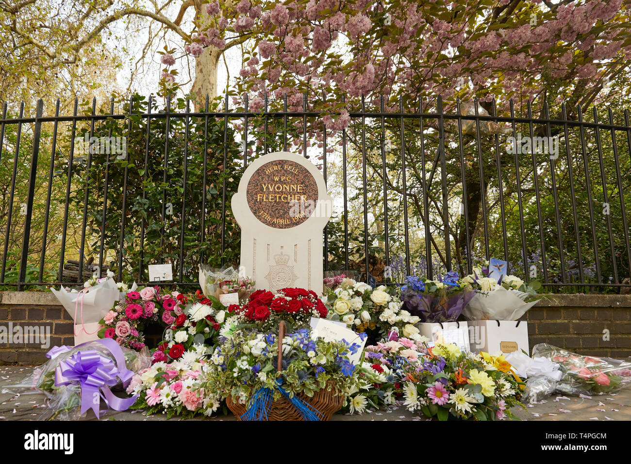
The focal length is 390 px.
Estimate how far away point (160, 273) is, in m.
3.95
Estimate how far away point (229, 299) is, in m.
3.18
